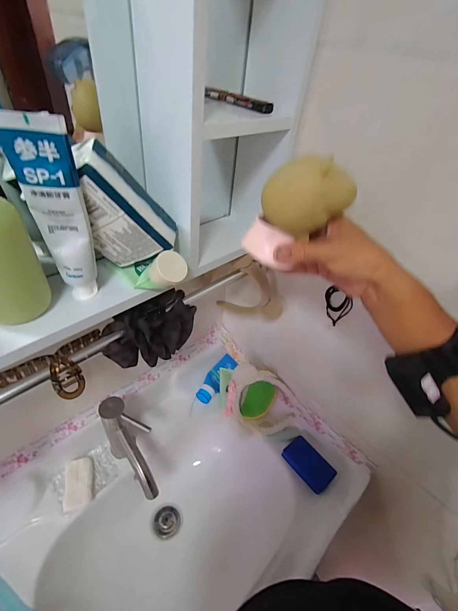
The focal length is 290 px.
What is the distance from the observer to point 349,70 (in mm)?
355

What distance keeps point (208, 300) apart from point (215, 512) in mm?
510

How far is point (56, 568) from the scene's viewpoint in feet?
1.711

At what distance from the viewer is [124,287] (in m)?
0.393

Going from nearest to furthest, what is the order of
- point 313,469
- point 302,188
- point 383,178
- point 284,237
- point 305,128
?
point 302,188 → point 284,237 → point 383,178 → point 305,128 → point 313,469

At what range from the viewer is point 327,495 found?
2.028ft

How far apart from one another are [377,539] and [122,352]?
0.843 meters

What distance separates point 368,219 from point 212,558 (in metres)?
0.762

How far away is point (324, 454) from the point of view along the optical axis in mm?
664

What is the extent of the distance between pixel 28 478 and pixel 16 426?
0.152 m

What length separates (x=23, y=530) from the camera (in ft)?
1.716

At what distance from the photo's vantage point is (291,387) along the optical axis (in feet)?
2.411

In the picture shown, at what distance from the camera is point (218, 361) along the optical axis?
79.7 centimetres

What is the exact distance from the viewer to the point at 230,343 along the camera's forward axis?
82.2 centimetres

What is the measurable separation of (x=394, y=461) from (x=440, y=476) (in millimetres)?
92

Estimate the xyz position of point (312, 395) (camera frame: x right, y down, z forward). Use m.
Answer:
(0.201, 0.217, 0.713)

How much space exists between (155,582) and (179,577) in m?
0.051

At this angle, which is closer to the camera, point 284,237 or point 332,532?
point 284,237

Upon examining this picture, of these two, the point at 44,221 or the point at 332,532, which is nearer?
the point at 44,221

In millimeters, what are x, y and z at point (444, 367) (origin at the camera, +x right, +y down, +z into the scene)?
(211, 61, 288)

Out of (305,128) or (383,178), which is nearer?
(383,178)

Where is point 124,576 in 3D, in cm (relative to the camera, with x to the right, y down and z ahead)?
(-20.9, 54.6, 59.3)

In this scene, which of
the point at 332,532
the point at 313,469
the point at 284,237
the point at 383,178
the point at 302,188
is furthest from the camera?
the point at 313,469
